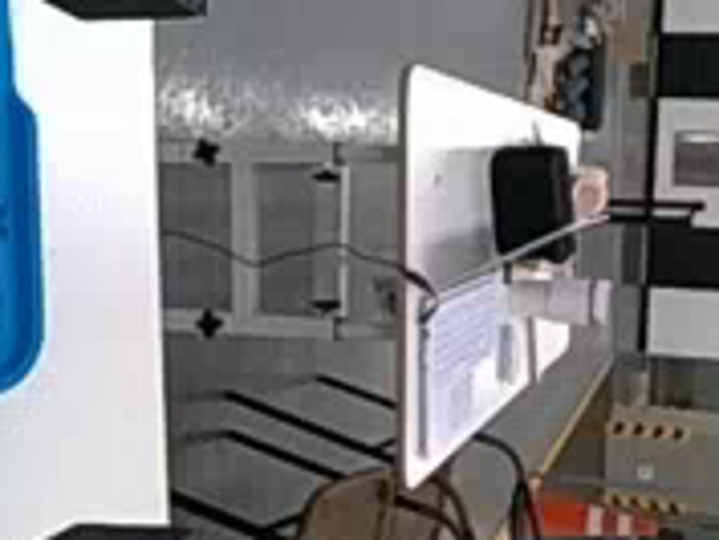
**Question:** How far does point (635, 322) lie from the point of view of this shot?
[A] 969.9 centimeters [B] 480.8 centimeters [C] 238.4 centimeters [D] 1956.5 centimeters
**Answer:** A

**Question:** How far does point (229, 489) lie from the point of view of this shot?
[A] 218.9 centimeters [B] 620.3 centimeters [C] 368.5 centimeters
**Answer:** A

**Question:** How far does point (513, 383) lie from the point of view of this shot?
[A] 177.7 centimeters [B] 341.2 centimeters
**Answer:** A

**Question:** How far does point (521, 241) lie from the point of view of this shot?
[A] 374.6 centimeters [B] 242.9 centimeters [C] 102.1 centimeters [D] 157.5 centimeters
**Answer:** D

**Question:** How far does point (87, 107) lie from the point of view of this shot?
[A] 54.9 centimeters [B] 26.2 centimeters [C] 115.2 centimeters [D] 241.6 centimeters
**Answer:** A

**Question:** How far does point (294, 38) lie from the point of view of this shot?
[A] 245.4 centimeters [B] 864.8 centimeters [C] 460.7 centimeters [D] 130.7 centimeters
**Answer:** A

